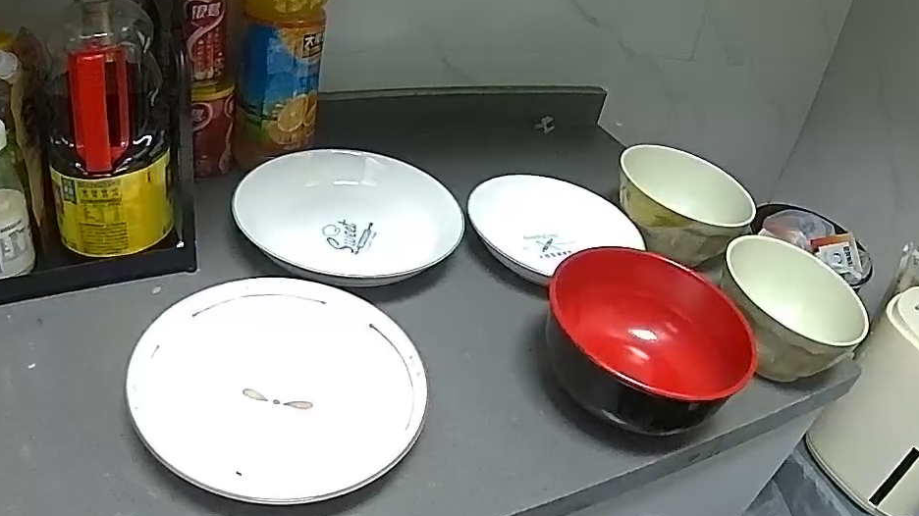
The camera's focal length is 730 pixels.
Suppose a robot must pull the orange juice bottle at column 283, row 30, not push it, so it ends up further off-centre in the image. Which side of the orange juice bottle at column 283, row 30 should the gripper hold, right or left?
left
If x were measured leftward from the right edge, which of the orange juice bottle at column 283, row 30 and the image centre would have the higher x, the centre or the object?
the object
